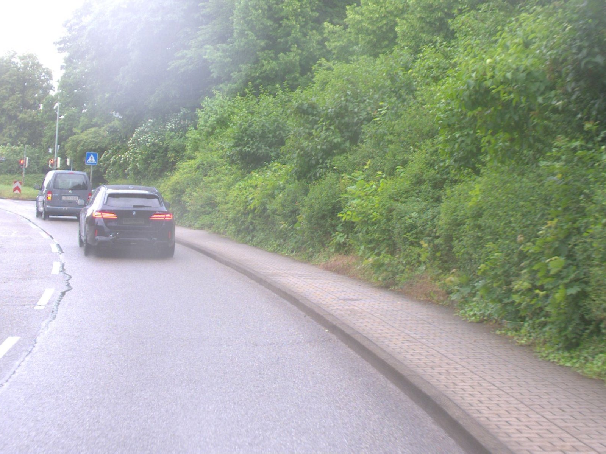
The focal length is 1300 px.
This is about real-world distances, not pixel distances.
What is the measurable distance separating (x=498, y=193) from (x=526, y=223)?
62.9 inches

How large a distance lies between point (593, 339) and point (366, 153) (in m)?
15.3

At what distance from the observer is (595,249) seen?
1130 cm

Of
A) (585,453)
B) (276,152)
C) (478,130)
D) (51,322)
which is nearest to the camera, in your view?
(585,453)

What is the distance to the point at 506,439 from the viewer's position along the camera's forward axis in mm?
7799

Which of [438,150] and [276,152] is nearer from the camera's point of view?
[438,150]

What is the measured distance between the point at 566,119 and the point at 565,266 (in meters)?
2.27

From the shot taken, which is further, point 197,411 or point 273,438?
point 197,411

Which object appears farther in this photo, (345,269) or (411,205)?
(345,269)

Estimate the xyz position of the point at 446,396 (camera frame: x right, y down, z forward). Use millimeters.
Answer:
(1047, 1233, 9504)

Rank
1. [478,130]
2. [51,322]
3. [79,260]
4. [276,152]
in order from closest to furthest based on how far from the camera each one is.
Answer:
[51,322]
[478,130]
[79,260]
[276,152]

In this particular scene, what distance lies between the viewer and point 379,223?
71.3ft

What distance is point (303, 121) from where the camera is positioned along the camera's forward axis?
28611 millimetres

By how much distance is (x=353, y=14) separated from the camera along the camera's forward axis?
50.6 metres

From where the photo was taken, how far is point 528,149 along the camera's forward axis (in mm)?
15038

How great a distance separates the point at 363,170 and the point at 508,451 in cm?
1841

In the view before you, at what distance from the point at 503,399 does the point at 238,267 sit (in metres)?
15.5

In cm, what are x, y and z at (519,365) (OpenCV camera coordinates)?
(187, 119, 1120)

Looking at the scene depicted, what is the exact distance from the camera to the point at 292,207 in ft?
93.7

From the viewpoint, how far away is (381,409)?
949 centimetres

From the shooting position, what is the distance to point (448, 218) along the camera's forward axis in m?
18.1

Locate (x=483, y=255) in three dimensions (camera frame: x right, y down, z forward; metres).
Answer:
(2.15, 0.34, 15.43)

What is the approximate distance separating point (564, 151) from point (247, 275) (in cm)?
962
